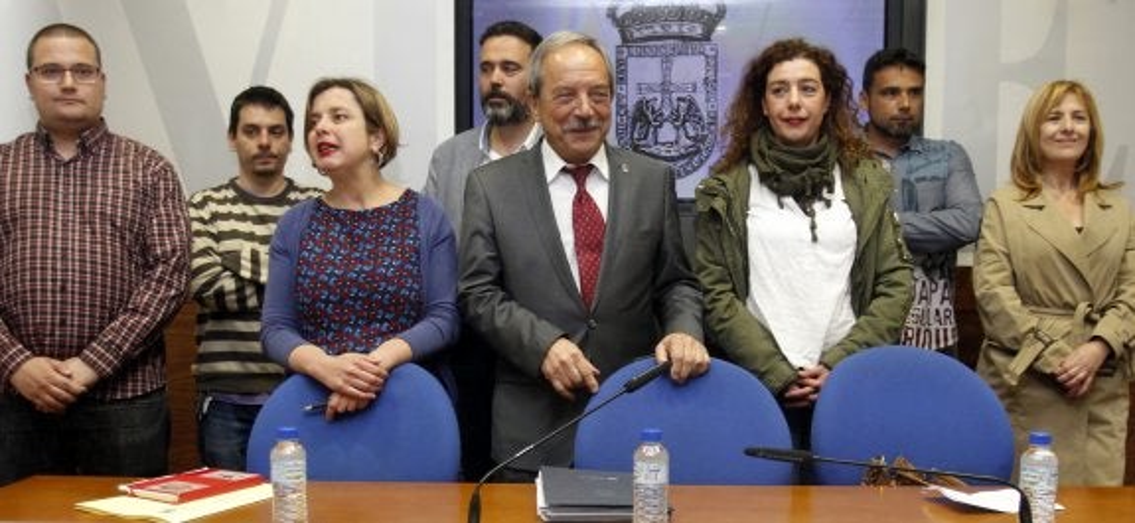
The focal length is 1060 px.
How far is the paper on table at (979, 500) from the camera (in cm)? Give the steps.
Opposite edges: (927, 489), (1018, 493)
True size ≈ 15.0 cm
Size in the image = √((1018 − 927)² + (493 − 489)²) = 91 px
Depth = focal length × true size / size in the image = 1060 × 15.0 / 91 = 174.7 cm
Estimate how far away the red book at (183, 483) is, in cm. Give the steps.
Opposite edges: (119, 489), (265, 478)
True size ≈ 25.2 cm
Size in the image = √((265 − 119)² + (489 − 478)²) = 146 px
Depth = focal length × true size / size in the image = 1060 × 25.2 / 146 = 183.0 cm
